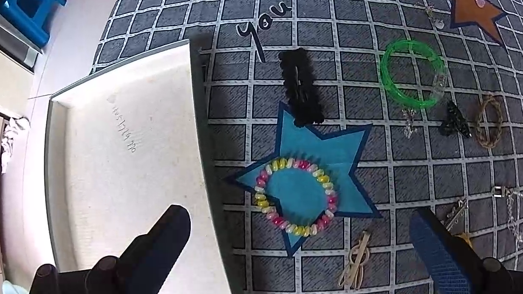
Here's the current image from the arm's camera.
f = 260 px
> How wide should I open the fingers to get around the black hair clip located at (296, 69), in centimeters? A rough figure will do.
3
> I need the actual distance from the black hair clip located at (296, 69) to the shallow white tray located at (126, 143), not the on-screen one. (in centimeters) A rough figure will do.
19
